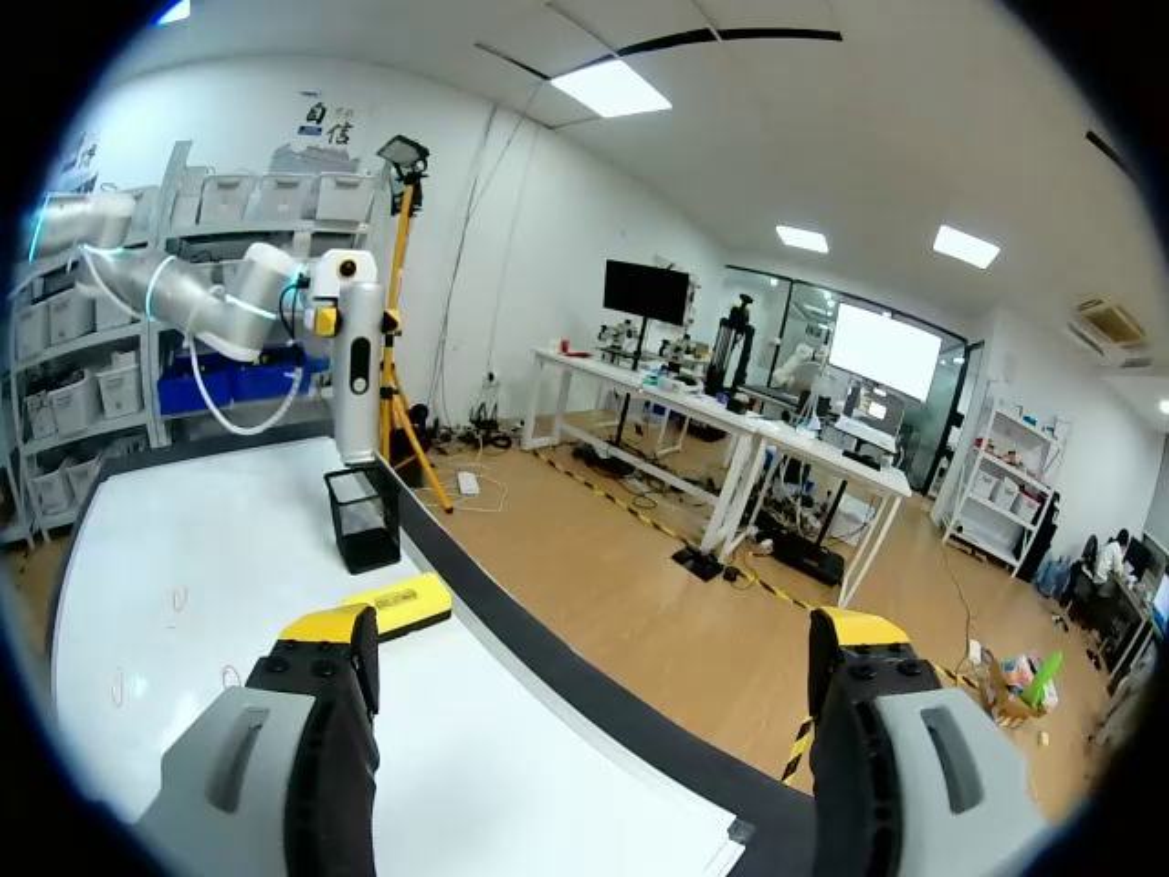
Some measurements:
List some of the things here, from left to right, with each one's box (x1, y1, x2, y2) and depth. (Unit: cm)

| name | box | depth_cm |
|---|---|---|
| white storage bin | [316, 172, 374, 223] | 119.8 |
| black mesh pen holder | [325, 464, 400, 574] | 40.2 |
| yellow tripod | [380, 183, 453, 513] | 180.4 |
| black monitor | [603, 259, 689, 325] | 243.5 |

